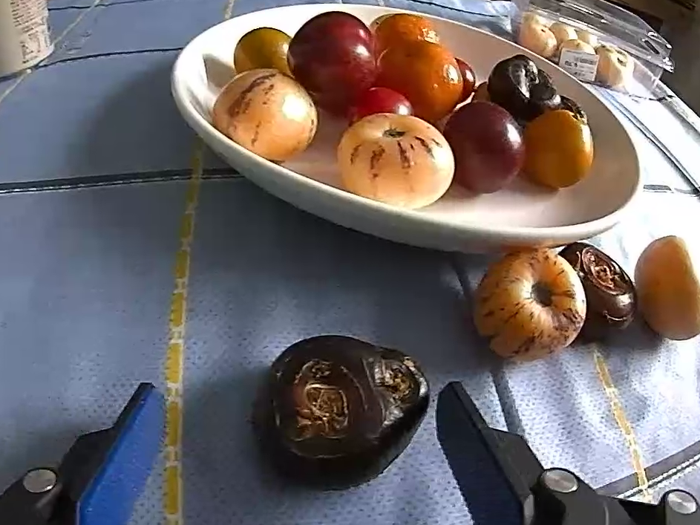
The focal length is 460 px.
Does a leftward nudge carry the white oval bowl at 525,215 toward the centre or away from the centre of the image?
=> toward the centre
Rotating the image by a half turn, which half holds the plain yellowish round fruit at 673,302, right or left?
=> left
